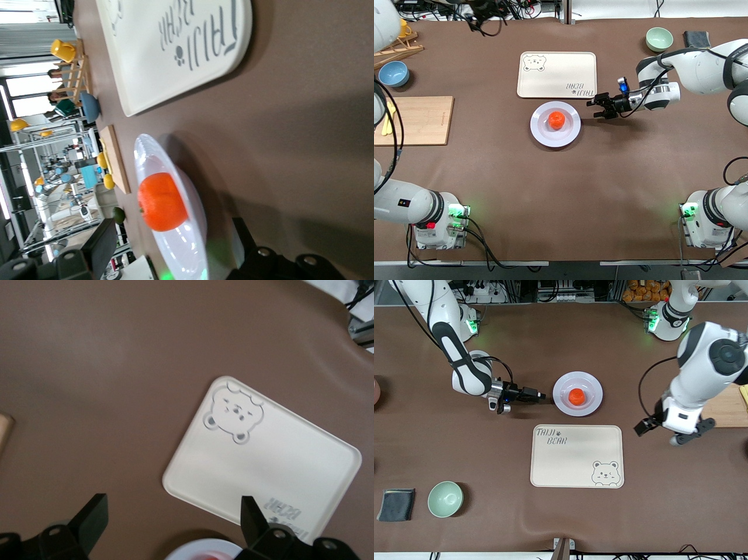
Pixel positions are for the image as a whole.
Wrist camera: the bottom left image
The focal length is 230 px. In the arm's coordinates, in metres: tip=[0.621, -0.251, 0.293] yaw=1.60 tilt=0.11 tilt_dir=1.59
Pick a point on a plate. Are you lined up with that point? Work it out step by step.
Plate: pixel (205, 551)
Spot straight below the gripper: (167, 440)
Gap right in the picture ≈ 0.070 m
Gap up in the picture ≈ -0.234 m
Picture right, in the arm's axes = (cos(yaw), sin(yaw)) = (cos(1.60), sin(1.60)) = (-0.029, 1.000)
Picture up, in the arm's axes = (-sin(yaw), cos(yaw)) = (-1.000, -0.029)
Move = gap right × picture right + gap up × picture up = 0.070 × (-0.029, 1.000) + (-0.234) × (-1.000, -0.029) = (0.232, 0.077) m
Target = tip + move = (0.621, -0.251) + (0.232, 0.077) = (0.853, -0.174) m
Length of the move = √(0.232² + 0.077²) = 0.244 m
Lined up (within 0.02 m)? 0.244 ≥ 0.02, so no
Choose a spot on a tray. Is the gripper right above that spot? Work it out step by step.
Tray: pixel (269, 461)
Spot straight below the gripper: (167, 440)
Gap right in the picture ≈ 0.212 m
Gap up in the picture ≈ -0.052 m
Picture right, in the arm's axes = (cos(yaw), sin(yaw)) = (cos(1.60), sin(1.60)) = (-0.029, 1.000)
Picture up, in the arm's axes = (-sin(yaw), cos(yaw)) = (-1.000, -0.029)
Move = gap right × picture right + gap up × picture up = 0.212 × (-0.029, 1.000) + (-0.052) × (-1.000, -0.029) = (0.046, 0.214) m
Target = tip + move = (0.621, -0.251) + (0.046, 0.214) = (0.667, -0.037) m
Length of the move = √(0.046² + 0.214²) = 0.219 m
Lined up (within 0.02 m)? 0.219 ≥ 0.02, so no
